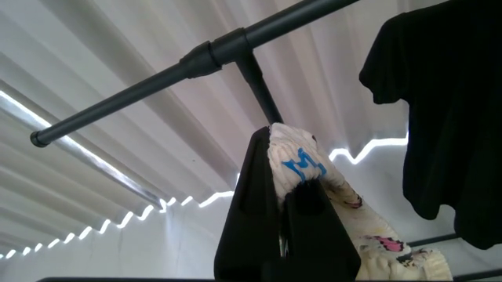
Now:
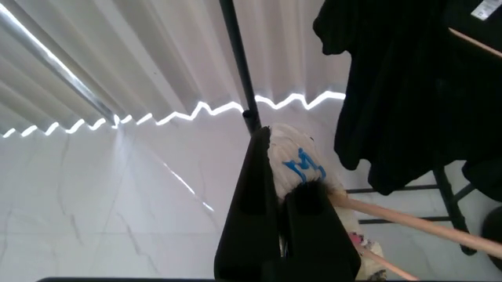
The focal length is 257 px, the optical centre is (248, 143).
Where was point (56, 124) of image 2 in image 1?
[108, 222]
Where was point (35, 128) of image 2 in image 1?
[90, 228]
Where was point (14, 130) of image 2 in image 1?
[73, 235]
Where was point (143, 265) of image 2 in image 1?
out of view
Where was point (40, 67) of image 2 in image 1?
[91, 173]
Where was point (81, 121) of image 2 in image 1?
[130, 214]
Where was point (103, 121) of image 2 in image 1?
[151, 207]
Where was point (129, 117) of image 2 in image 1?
[174, 199]
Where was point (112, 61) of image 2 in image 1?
[153, 155]
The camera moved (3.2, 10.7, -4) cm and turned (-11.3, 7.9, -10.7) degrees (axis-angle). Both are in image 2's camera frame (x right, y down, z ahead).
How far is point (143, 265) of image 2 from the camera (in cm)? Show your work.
In image 1: out of view, so can't triangulate
Estimated depth ≈ 120.8 cm
